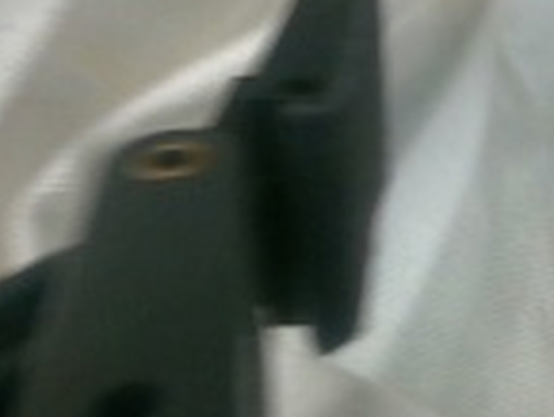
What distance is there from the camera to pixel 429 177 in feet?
0.51

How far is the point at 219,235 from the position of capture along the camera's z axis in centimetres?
7.2

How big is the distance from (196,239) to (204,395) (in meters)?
0.02

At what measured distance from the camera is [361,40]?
0.304ft

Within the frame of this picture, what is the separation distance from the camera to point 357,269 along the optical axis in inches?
3.60

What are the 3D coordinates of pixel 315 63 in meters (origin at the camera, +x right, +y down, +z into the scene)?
(0.004, -0.015, 0.088)

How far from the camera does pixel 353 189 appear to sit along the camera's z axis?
8.6cm

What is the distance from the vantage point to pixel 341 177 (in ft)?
0.28

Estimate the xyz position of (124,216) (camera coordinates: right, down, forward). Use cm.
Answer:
(-1.2, 0.0, 7.7)

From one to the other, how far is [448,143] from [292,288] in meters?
0.07

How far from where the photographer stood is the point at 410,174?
0.511 feet

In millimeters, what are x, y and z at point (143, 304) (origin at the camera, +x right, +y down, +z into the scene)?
(-9, 7, 66)

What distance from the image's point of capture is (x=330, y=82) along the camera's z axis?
0.275 ft

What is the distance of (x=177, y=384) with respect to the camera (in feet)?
0.19
